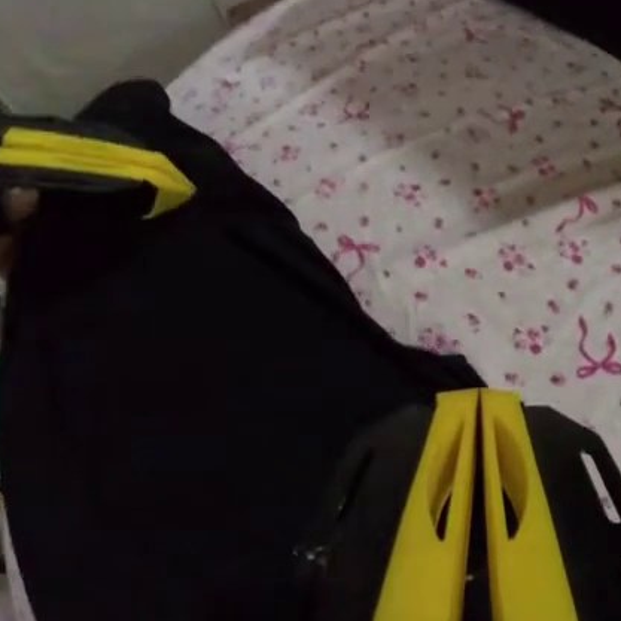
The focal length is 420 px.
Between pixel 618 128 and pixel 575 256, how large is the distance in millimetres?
154

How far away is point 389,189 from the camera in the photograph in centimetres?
32.1

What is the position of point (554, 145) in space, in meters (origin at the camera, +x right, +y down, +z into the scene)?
(0.185, -0.146, 0.295)

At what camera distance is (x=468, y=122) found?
1.086 feet

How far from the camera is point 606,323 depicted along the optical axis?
22.2 centimetres

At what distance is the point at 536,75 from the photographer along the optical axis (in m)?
0.339

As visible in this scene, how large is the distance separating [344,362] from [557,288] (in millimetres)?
148

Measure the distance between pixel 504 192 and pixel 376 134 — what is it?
125mm

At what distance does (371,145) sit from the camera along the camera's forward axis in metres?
0.349

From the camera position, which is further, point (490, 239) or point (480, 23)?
point (480, 23)

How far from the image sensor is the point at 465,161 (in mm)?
312

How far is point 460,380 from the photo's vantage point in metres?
0.218

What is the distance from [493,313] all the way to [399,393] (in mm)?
84

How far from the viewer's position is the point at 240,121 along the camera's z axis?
423mm

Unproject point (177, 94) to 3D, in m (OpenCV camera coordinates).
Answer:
(-0.177, -0.263, 0.500)

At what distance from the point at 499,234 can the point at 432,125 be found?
128mm

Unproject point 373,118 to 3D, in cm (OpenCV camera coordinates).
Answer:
(4.5, -17.3, 36.5)

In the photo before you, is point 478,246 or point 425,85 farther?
point 425,85

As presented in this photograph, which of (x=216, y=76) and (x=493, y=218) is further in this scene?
(x=216, y=76)

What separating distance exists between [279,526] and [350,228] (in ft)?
0.685

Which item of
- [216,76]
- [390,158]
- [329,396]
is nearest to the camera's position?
[329,396]

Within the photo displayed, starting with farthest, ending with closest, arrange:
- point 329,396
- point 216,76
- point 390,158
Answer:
point 216,76
point 390,158
point 329,396

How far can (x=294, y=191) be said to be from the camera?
1.154 ft
